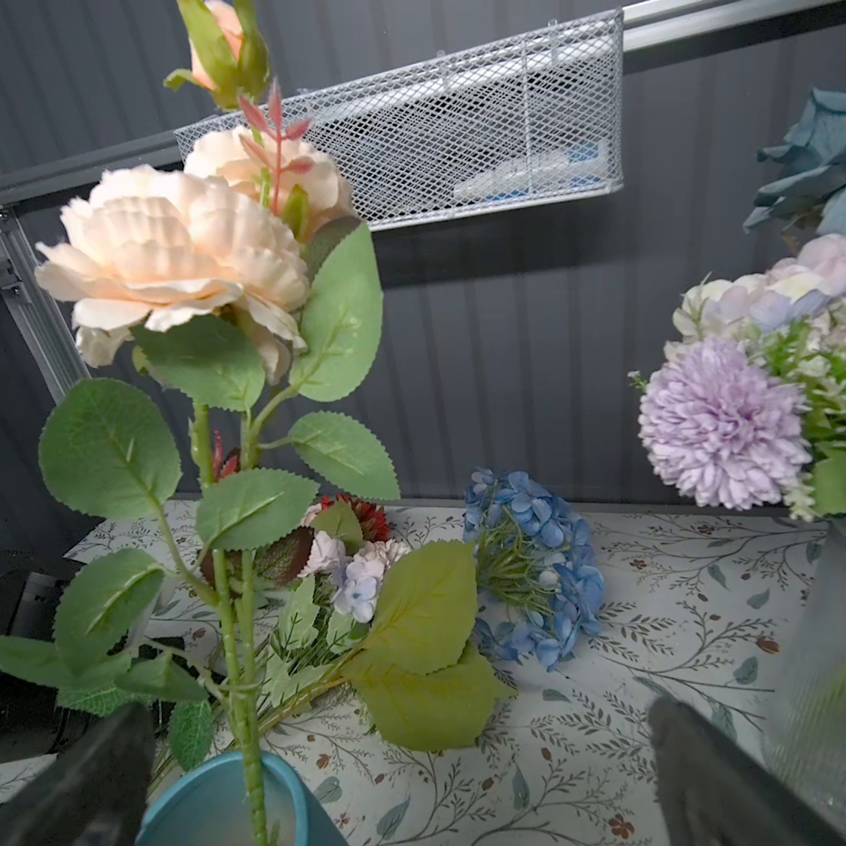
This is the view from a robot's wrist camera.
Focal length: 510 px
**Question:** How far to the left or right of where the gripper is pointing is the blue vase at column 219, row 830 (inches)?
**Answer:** left: 2.9

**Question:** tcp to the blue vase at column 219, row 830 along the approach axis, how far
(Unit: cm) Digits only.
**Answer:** 5.6

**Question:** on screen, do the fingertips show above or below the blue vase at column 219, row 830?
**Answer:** above

